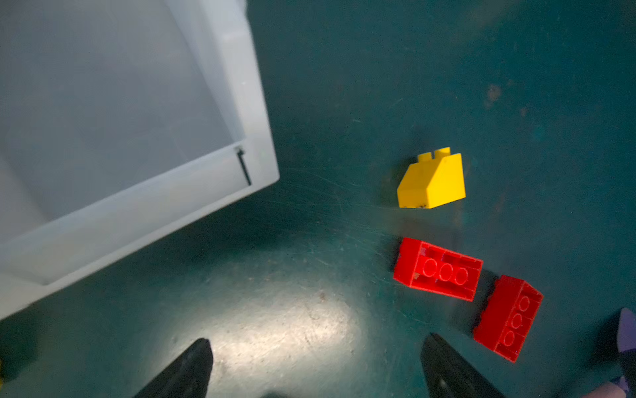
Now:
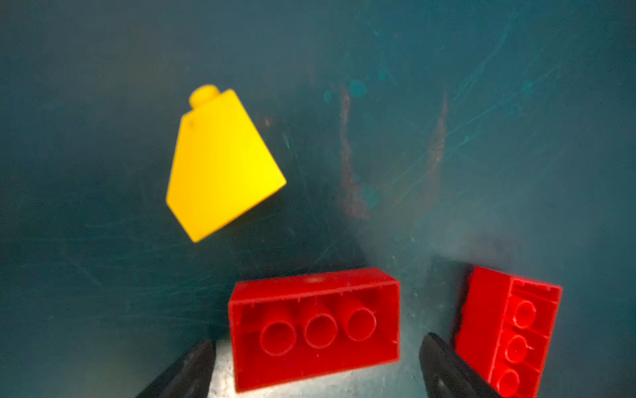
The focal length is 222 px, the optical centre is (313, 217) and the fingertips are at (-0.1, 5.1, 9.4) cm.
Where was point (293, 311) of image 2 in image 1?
[438, 258]
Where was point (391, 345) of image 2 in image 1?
[470, 291]
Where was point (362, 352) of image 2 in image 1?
[458, 290]
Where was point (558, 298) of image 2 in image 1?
[540, 300]
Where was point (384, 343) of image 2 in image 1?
[467, 290]
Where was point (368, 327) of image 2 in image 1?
[463, 279]
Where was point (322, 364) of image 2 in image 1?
[441, 288]
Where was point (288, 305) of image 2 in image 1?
[437, 254]
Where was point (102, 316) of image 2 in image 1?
[338, 231]
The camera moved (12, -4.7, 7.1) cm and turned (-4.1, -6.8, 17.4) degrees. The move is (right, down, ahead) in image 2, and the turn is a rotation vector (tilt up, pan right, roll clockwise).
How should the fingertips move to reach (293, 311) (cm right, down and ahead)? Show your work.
Same point in image 1: (438, 258)
Lens distortion: small
With the camera's turn undone = (438, 258) rotated by (4.1, 6.8, -17.4) degrees = (479, 198)
Parallax in x = 479 - 293 = 186 px
Pixels from centre = 479 - 313 = 166 px
Depth = (focal length · move right - pixels from centre · move ahead) / parallax = (222 · 12 - 166 · 7.1) / 186 = (2664 - 1178.6) / 186 = 1485.4 / 186 = 8.0 cm
Right of the camera ≈ -0.7 cm
Down from the camera ≈ 3.1 cm
From the fingertips = (right, down, depth) - fingertips = (-0.7, 3.1, 8.0) - (-0.1, 5.1, 9.4) = (-0.6, -2.0, -1.4) cm
Between the fingers? no
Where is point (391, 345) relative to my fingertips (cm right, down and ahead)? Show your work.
Same point in image 1: (470, 291)
Lens distortion: small
With the camera's turn undone = (470, 291) rotated by (4.1, 6.8, -17.4) degrees = (525, 222)
Parallax in x = 525 - 391 = 134 px
Pixels from centre = 525 - 313 = 212 px
Depth = (focal length · move right - pixels from centre · move ahead) / parallax = (222 · 12 - 212 · 7.1) / 134 = (2664 - 1505.2) / 134 = 1158.8 / 134 = 8.6 cm
Right of the camera ≈ 3.0 cm
Down from the camera ≈ 4.6 cm
From the fingertips = (right, down, depth) - fingertips = (3.0, 4.6, 8.6) - (-0.1, 5.1, 9.4) = (3.1, -0.5, -0.8) cm
Between the fingers? maybe
